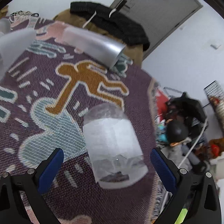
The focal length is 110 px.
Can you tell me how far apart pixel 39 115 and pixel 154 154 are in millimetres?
162

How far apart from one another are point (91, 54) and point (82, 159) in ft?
0.87

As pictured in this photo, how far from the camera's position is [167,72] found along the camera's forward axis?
0.93m

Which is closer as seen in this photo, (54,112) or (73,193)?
(73,193)

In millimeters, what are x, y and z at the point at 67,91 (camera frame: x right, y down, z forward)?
(-81, -38, 181)

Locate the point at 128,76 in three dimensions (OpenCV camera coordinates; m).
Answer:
(0.055, -0.114, 0.327)

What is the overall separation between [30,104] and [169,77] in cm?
105.3

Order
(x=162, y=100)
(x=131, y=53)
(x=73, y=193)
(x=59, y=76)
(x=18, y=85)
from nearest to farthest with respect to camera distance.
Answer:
1. (x=73, y=193)
2. (x=18, y=85)
3. (x=59, y=76)
4. (x=162, y=100)
5. (x=131, y=53)

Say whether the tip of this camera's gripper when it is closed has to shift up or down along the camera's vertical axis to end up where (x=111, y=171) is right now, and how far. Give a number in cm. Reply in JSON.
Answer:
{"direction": "down", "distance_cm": 1.8}

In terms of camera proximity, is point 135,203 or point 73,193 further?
point 135,203

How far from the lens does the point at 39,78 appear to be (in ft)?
0.52

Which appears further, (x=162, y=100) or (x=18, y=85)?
(x=162, y=100)

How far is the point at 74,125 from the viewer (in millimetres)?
159

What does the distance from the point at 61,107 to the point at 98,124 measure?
0.08 meters

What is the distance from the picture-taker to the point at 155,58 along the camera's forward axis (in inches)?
47.87

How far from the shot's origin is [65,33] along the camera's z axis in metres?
0.23

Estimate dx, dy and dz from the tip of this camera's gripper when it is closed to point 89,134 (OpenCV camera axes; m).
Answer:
(-0.023, -0.016, 0.001)

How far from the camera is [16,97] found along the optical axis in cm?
11.9

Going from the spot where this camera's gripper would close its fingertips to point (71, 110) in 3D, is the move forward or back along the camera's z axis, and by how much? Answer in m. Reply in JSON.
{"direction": "forward", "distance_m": 0.041}

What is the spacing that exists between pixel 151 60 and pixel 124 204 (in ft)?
5.05

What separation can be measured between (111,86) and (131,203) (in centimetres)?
25.7

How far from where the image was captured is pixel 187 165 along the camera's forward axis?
22.7 cm

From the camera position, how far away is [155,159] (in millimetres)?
95

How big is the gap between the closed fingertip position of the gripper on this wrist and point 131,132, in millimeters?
36

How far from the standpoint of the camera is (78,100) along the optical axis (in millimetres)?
186

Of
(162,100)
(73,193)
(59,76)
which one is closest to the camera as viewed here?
(73,193)

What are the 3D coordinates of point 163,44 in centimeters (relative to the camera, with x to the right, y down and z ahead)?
(73.4, -96.0, 114.0)
